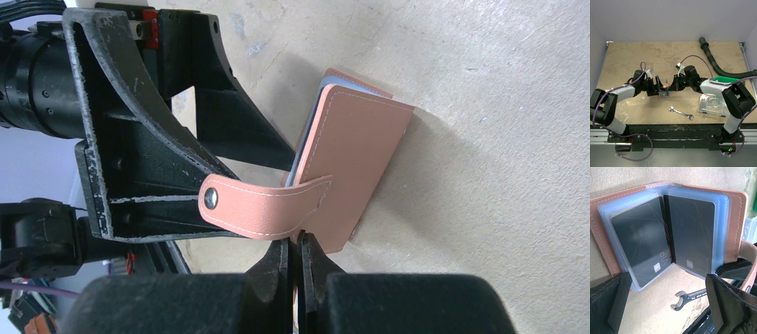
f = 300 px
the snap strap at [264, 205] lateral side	left
